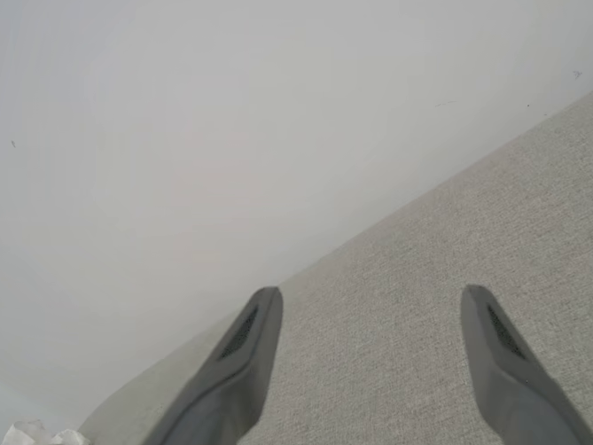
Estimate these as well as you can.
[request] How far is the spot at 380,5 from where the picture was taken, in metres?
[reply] That's 0.495m.
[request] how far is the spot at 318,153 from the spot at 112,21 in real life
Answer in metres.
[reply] Approximately 0.289m.
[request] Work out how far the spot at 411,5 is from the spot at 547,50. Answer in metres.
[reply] Close to 0.173m.
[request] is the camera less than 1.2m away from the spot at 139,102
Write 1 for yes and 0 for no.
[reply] 1
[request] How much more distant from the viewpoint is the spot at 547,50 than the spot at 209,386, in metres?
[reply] It's 0.404m deeper.
